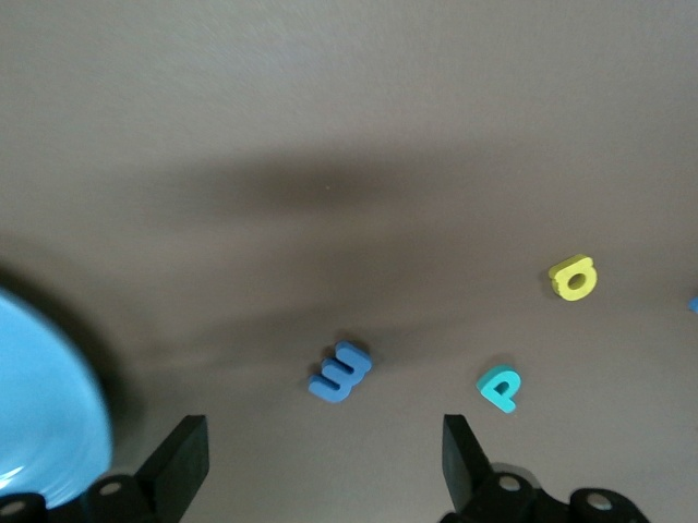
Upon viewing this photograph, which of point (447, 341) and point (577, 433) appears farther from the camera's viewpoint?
point (577, 433)

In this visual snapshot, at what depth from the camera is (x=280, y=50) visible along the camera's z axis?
0.192 meters

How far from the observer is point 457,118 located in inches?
8.40

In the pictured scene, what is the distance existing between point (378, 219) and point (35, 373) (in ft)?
0.653

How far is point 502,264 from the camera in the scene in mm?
245

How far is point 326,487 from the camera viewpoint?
0.937 feet

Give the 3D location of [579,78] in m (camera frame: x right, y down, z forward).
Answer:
(0.117, -0.096, 0.215)

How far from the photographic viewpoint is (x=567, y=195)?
0.236 m

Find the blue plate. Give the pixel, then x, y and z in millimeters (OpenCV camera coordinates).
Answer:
[43,403], at (-168, 75, 227)

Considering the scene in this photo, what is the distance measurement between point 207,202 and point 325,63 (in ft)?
0.288

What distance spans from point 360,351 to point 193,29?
183 mm

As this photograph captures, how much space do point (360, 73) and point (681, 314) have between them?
0.258 m

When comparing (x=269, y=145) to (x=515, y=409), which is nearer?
(x=269, y=145)

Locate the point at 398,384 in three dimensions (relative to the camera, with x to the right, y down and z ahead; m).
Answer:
(0.029, 0.074, 0.264)

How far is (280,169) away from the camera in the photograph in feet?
0.691

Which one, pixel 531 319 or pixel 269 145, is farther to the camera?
pixel 531 319

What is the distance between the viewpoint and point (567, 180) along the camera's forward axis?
0.764 feet

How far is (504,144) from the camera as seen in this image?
221 mm
